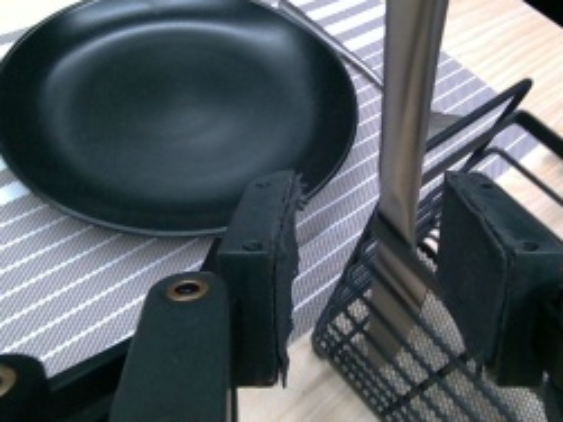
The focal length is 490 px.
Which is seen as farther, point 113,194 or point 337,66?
point 337,66

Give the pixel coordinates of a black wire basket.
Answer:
[451,393]

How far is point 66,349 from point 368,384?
14.0 cm

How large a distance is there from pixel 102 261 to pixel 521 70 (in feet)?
1.158

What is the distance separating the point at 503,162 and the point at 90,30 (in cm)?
29.5

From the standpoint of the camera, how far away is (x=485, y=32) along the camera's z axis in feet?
1.358

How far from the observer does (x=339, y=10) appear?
40.6 centimetres

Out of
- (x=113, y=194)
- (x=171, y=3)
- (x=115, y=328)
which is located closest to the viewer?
(x=115, y=328)

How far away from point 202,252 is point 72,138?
103 mm

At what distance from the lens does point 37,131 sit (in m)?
0.283

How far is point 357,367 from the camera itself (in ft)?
0.744

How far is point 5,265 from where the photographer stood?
0.254 m

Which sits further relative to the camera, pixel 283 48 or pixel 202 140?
pixel 283 48

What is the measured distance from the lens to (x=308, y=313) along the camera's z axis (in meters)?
0.255

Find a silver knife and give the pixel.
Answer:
(411, 88)

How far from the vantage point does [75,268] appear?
25.6cm

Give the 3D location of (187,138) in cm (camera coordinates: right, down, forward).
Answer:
(-5.7, -4.5, 30.3)

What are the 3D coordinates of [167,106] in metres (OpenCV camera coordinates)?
(-0.072, -0.066, 0.314)

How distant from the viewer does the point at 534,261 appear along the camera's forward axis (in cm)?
7.1
